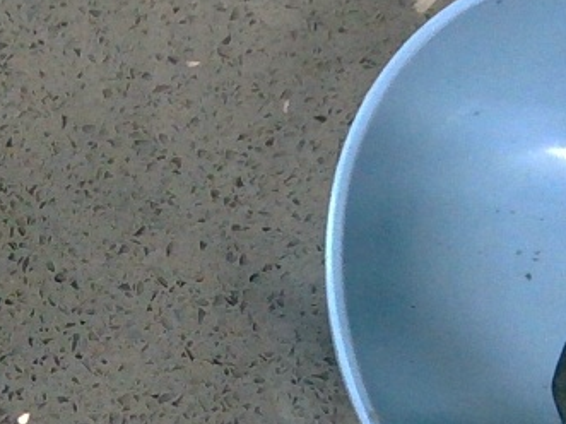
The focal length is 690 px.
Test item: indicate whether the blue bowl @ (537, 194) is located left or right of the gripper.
right
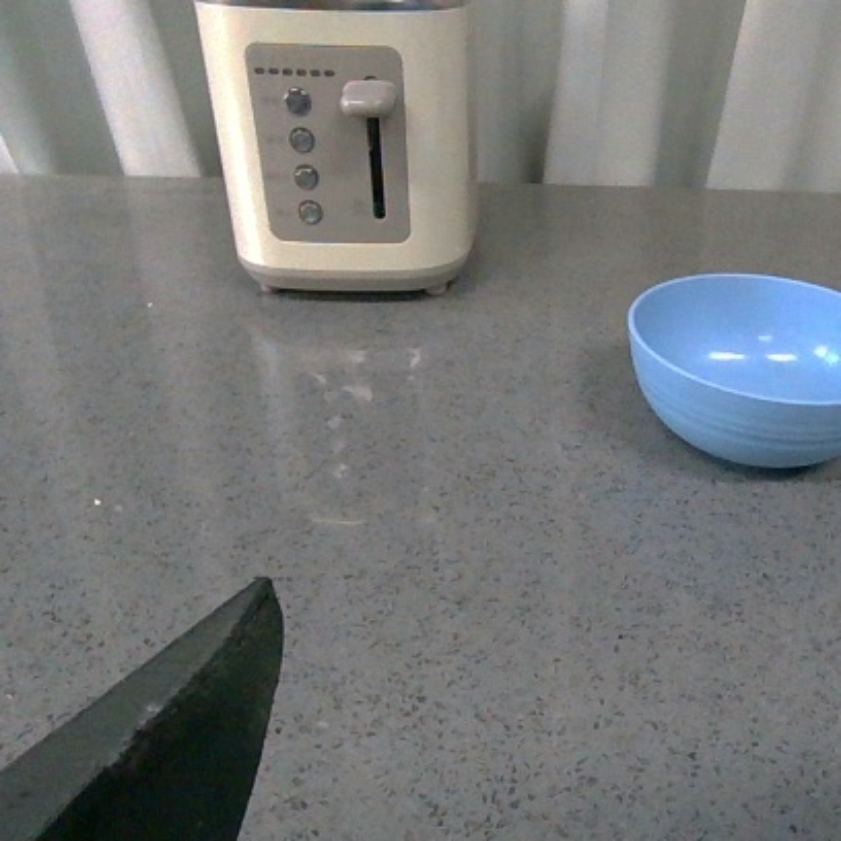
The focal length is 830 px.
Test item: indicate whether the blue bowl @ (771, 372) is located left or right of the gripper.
right
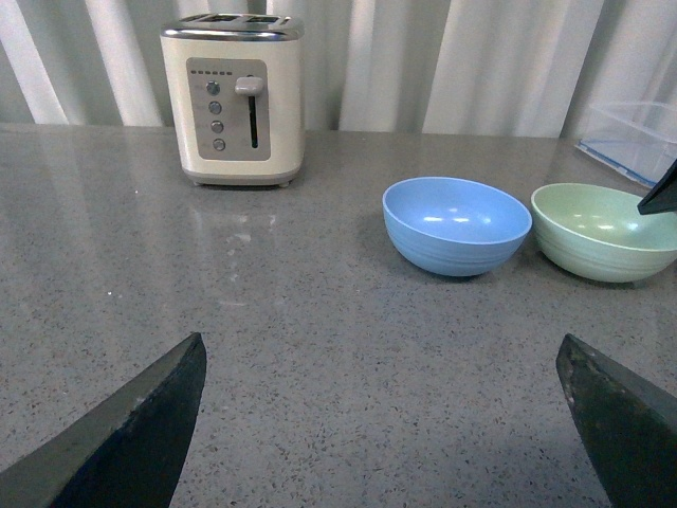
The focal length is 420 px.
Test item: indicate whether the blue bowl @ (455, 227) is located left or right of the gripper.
right
